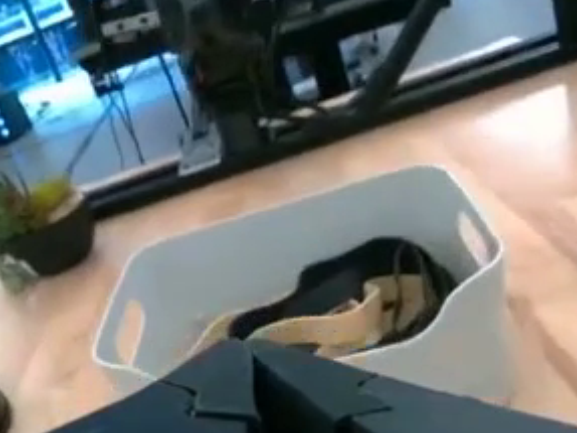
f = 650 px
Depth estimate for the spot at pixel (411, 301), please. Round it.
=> Approximately 15 in.
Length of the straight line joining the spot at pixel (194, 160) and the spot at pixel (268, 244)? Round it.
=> Approximately 15 in.
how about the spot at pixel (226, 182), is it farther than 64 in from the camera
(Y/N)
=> N.
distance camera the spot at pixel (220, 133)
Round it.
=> Approximately 29 in.
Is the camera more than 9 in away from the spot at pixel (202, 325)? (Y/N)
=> Y.
